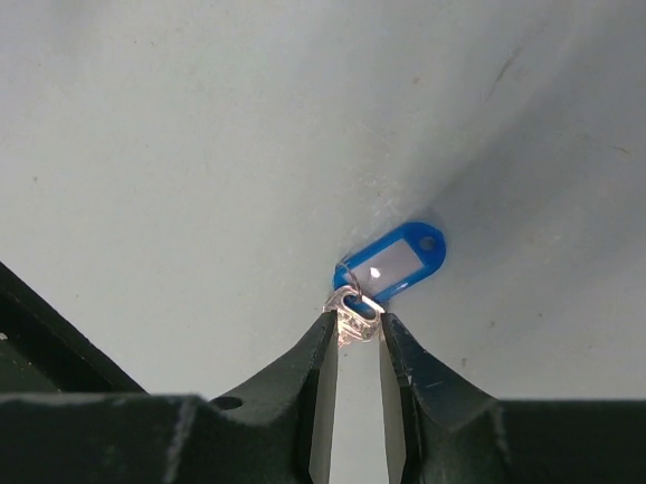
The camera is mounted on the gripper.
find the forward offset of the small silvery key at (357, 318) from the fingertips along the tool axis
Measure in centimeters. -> Roughly 1.8cm ahead of the tips.
